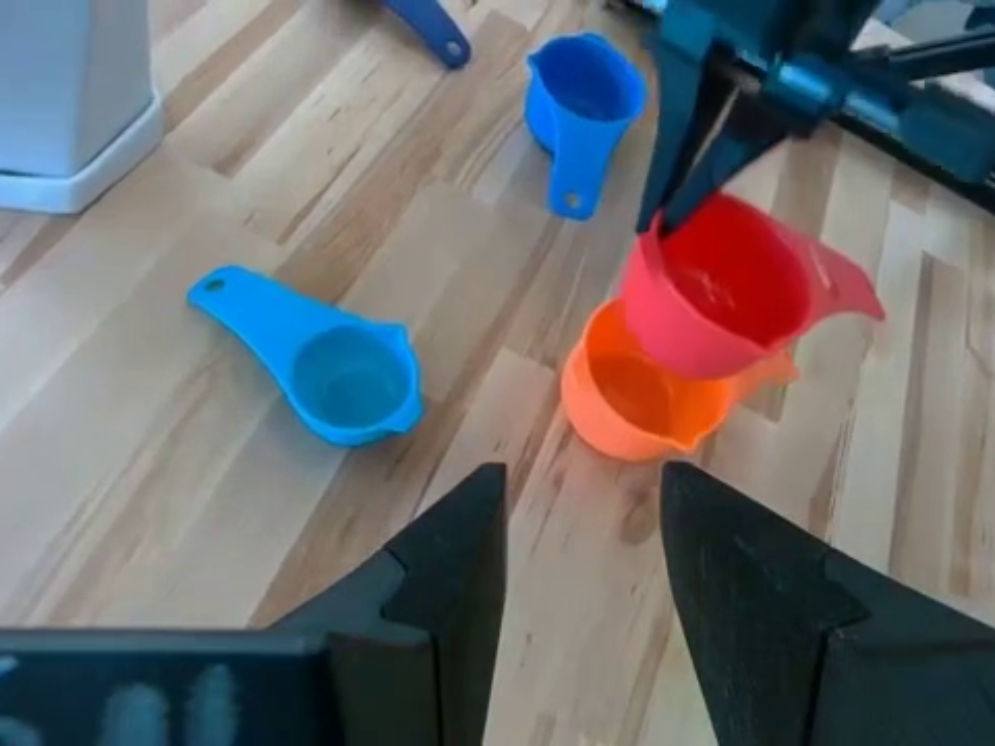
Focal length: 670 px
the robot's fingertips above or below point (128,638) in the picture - above
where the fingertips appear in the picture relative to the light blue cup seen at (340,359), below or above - below
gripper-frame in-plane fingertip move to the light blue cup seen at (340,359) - left: 0.107 m, then down: 0.051 m
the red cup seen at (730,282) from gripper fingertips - 0.225 m
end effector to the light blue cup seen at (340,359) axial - 0.226 m
